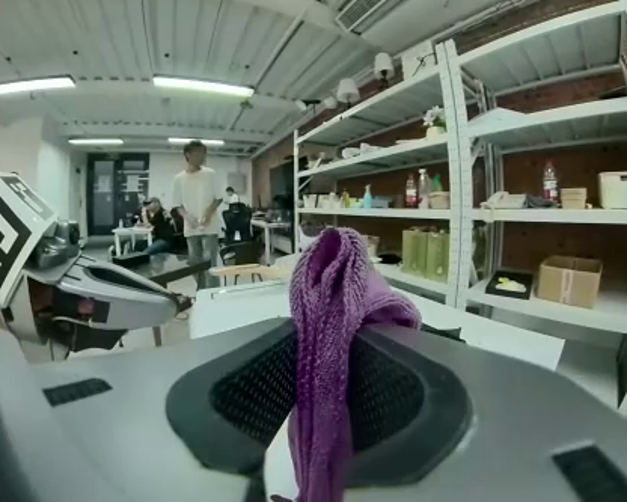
the point at x=252, y=86 minus the point at x=348, y=101 depth: 466 millimetres.
the point at x=486, y=56 minus the point at x=214, y=326 depth: 196 millimetres.
the point at x=222, y=321 minus the point at x=232, y=362 depth: 496 millimetres.
viewer distance to the point at x=312, y=254: 104 millimetres.
